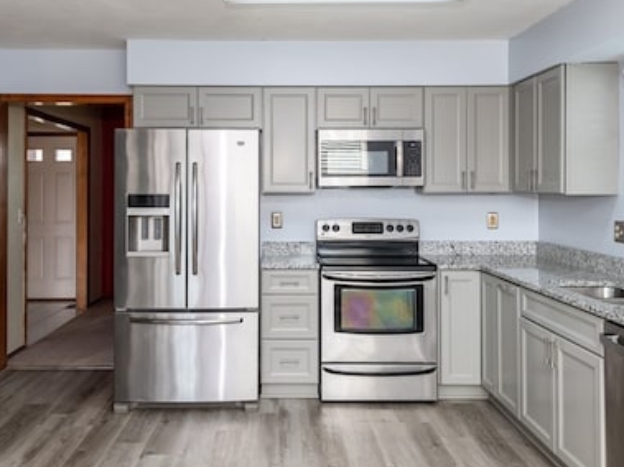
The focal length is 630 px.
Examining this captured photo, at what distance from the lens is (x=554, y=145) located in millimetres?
3733

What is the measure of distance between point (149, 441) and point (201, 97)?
2204 millimetres

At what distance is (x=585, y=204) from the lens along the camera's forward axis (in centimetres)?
397

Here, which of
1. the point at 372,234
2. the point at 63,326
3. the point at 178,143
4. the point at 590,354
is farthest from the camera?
the point at 63,326

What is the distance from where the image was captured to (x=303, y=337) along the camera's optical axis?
4091 millimetres

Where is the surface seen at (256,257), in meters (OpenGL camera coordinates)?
(-0.35, -0.15, -3.93)

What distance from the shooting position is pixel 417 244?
458cm

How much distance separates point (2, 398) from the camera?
4.09 metres

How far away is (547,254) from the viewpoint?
446 cm

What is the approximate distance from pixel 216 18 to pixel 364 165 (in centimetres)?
139

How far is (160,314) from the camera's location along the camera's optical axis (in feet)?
12.7

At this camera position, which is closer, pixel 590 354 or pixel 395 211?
pixel 590 354

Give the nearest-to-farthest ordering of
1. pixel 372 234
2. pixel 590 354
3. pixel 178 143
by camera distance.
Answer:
pixel 590 354 → pixel 178 143 → pixel 372 234

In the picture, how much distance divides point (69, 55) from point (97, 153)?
2933mm

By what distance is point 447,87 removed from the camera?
4.35 m

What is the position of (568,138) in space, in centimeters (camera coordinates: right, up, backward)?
(146, 55, -362)

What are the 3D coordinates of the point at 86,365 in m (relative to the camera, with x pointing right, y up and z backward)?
(-1.74, -1.02, -4.85)

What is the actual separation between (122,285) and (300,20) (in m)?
1.95

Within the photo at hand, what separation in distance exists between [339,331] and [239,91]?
1749 mm

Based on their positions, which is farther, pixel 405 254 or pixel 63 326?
pixel 63 326

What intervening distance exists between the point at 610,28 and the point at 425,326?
2007 millimetres

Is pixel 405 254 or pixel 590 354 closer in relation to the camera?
pixel 590 354

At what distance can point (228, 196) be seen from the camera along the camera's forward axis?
3.86 meters
